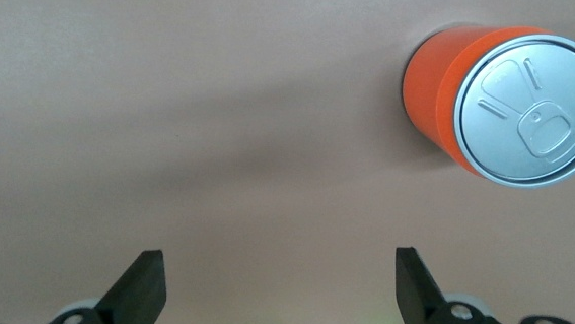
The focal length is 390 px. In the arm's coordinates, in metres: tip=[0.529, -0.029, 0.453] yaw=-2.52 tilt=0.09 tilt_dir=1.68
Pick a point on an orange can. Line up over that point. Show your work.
Orange can: at (507, 110)
Where the gripper would land: (309, 93)
Gap right in the image ≈ 0.213 m
Gap up in the image ≈ 0.010 m (measured parallel to the ground, though from here the point appears below the landing spot)
Image right, in the arm's axes = (cos(yaw), sin(yaw)) = (cos(-2.52), sin(-2.52)) = (-0.813, -0.582)
Image up, in the arm's axes = (-sin(yaw), cos(yaw)) = (0.582, -0.813)
Move = gap right × image right + gap up × image up = 0.213 × (-0.813, -0.582) + 0.010 × (0.582, -0.813) = (-0.167, -0.132) m
Target = tip + move = (0.529, -0.029) + (-0.167, -0.132) = (0.362, -0.161) m
Length of the move = √((-0.167)² + (-0.132)²) = 0.213 m
Lined up already (within 0.02 m)? 0.213 ≥ 0.02, so no
